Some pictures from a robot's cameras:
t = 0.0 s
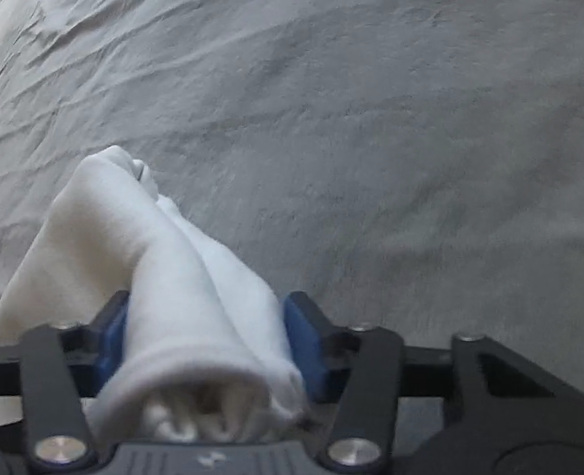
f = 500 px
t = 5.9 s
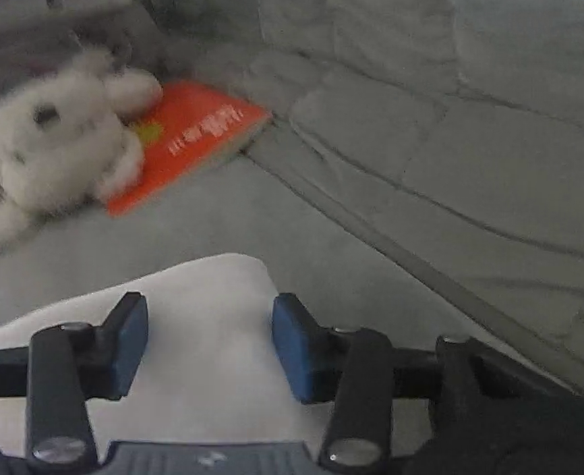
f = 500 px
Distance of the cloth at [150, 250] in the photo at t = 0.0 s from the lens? 13.4 centimetres
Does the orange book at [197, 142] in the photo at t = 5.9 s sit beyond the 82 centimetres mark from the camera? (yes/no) No
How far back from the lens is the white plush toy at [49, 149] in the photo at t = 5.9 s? 38.1 centimetres
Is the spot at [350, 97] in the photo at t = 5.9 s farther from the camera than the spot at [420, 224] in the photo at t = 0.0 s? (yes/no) Yes
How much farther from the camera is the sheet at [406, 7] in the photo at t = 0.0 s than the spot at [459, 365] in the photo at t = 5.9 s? 11.3 centimetres
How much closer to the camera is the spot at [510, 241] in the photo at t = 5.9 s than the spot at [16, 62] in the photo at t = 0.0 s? 36.0 centimetres
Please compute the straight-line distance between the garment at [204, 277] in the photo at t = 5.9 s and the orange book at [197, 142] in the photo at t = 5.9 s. 26.6 centimetres
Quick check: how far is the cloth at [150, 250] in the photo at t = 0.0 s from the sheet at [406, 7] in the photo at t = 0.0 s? 14.9 centimetres
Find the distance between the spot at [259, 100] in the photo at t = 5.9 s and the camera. 45.8 centimetres
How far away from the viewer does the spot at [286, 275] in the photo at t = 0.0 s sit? 18.0 centimetres
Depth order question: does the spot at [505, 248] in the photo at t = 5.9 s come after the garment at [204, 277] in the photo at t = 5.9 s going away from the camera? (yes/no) Yes
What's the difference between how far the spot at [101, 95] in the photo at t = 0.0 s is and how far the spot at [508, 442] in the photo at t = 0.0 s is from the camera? 29.2 centimetres
